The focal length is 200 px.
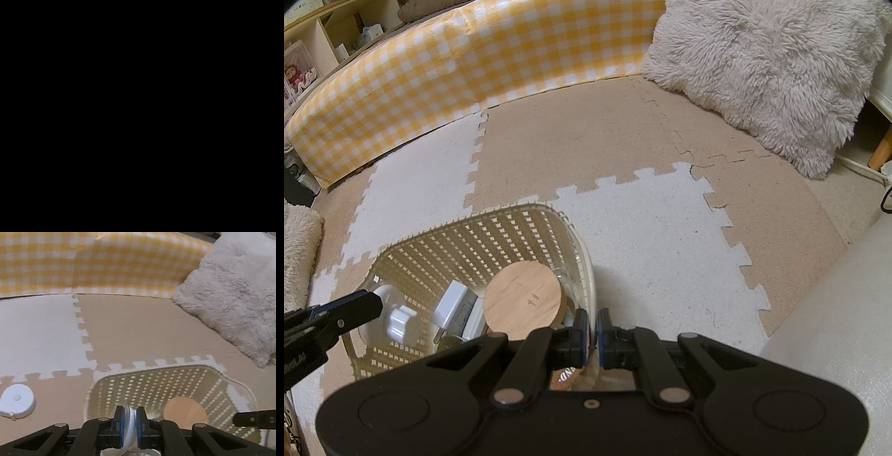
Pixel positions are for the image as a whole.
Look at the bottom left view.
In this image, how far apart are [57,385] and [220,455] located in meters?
0.282

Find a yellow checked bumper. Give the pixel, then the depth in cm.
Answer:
[52,257], 42.5 cm

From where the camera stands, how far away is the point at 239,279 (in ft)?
1.554

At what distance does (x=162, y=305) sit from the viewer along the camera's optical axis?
60.5cm

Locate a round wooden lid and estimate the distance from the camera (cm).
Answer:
(185, 411), 25.7 cm

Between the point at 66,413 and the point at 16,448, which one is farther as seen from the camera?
the point at 66,413

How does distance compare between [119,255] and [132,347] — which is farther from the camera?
[119,255]

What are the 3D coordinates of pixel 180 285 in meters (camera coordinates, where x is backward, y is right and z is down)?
(-0.631, 0.143, -0.196)

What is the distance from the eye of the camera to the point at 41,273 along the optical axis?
0.448 m

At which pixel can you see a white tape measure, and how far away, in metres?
(17, 401), 0.232 metres

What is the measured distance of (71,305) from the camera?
19.08 inches

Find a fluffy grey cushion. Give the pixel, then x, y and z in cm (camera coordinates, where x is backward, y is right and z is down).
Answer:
(247, 289), at (-46.3, 29.7, -15.6)

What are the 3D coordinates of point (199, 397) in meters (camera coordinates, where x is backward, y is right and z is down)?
(-0.289, 0.097, 0.082)

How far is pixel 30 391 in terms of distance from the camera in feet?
0.824

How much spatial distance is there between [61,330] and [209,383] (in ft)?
1.019

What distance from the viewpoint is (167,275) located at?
60.5cm

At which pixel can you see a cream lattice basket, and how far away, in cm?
[186,381], 27.3 cm

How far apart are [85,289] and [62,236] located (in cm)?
18.0

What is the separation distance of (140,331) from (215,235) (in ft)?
6.175

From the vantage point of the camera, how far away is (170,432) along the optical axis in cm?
8.7

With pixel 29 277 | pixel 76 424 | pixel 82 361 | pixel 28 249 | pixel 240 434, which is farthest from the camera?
pixel 29 277

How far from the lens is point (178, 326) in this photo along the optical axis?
1.738ft
